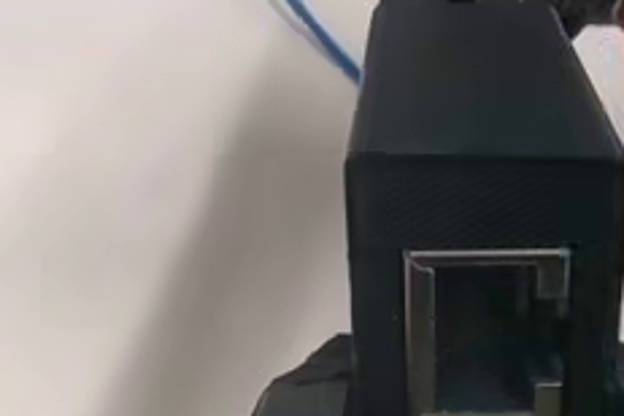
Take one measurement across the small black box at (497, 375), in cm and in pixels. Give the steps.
Actual size ≈ 1.8 cm
Opposite edges: (357, 375), (606, 375)
Size in the image = 606 − 357 = 249 px
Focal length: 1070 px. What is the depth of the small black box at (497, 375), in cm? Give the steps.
Depth = focal length × actual size / size in the image = 1070 × 1.8 / 249 = 7.7 cm
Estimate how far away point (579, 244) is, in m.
0.08
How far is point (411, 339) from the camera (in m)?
0.08
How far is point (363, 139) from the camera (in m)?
0.08
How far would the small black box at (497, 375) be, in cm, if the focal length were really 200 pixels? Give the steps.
Depth = focal length × actual size / size in the image = 200 × 1.8 / 249 = 1.4 cm
